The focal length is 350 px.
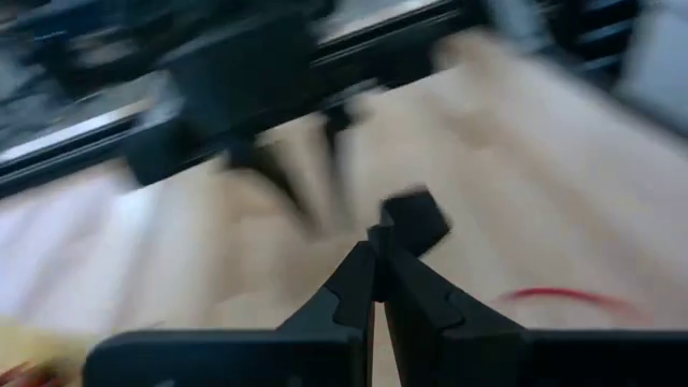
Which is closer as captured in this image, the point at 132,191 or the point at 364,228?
the point at 364,228

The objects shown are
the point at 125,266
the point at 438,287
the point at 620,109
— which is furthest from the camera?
the point at 125,266

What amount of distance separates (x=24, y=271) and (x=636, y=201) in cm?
48.7

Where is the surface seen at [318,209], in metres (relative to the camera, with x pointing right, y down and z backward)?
(-0.022, 0.010, -0.273)

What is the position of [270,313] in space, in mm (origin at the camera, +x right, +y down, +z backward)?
(-48, 73, -217)

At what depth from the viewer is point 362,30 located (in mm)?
445

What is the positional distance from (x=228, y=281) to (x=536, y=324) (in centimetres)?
19.2

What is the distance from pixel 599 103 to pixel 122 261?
409mm

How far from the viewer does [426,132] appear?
304 millimetres

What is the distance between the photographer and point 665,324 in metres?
0.155

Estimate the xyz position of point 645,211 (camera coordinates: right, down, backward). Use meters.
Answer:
(0.171, 0.008, -0.197)

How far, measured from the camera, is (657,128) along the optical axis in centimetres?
23.6

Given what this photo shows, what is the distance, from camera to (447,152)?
278 mm

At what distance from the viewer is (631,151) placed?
229mm

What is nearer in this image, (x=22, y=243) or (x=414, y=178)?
(x=414, y=178)

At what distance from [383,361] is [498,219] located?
112mm

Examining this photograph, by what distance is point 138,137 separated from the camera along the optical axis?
0.603 ft

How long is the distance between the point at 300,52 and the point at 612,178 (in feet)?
0.683

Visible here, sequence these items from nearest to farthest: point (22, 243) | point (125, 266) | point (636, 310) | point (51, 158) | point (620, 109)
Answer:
point (636, 310)
point (620, 109)
point (125, 266)
point (22, 243)
point (51, 158)

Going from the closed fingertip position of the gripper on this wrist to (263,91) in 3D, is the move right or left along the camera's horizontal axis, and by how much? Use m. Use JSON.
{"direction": "left", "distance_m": 0.045}

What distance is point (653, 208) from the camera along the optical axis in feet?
0.644

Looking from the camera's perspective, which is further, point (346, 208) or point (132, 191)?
point (132, 191)

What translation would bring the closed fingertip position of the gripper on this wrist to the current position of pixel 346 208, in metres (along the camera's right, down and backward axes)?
(-0.010, -0.010, -0.155)

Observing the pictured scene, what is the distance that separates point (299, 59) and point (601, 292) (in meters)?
0.182

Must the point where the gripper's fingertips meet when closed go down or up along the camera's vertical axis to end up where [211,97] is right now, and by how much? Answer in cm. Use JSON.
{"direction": "up", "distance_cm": 5.9}

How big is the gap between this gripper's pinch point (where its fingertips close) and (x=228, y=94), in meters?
0.090

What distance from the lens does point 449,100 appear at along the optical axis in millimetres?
330
